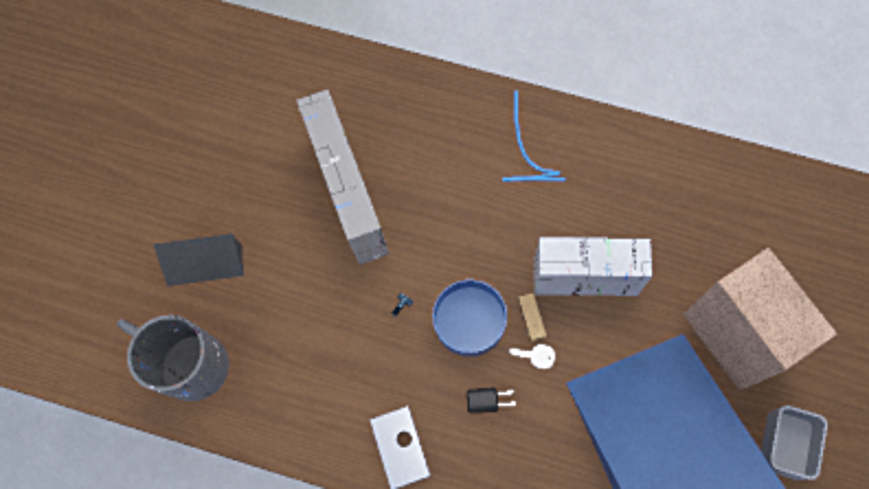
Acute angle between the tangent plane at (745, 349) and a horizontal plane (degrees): 90°
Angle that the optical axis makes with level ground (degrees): 72°
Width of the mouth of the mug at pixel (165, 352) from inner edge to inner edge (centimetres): 7.4 cm
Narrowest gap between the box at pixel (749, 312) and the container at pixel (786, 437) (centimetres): 3.8 cm
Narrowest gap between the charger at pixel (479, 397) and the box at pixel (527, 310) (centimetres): 6.3 cm
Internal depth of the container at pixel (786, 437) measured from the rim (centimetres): 3.6 cm
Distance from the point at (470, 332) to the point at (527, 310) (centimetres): 7.3 cm
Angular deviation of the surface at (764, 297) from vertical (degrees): 90°
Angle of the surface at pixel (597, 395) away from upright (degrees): 68°
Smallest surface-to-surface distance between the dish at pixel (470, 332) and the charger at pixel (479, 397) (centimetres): 3.9 cm
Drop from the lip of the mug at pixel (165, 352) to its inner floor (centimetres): 9.2 cm
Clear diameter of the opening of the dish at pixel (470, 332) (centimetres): 8.3 cm
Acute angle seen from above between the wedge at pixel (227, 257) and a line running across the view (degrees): 7°
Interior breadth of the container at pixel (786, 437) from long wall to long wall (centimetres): 4.8 cm
